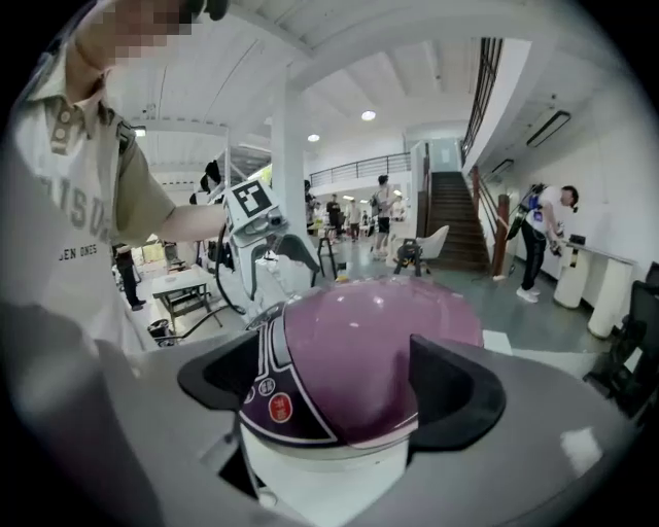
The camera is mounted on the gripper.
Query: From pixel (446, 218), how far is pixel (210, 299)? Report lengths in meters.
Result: 5.29 metres.
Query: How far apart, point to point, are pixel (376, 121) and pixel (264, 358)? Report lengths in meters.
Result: 8.13 metres.
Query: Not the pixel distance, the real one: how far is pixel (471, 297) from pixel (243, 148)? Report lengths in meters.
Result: 2.93 metres.
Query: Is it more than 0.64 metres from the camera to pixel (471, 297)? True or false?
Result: True.
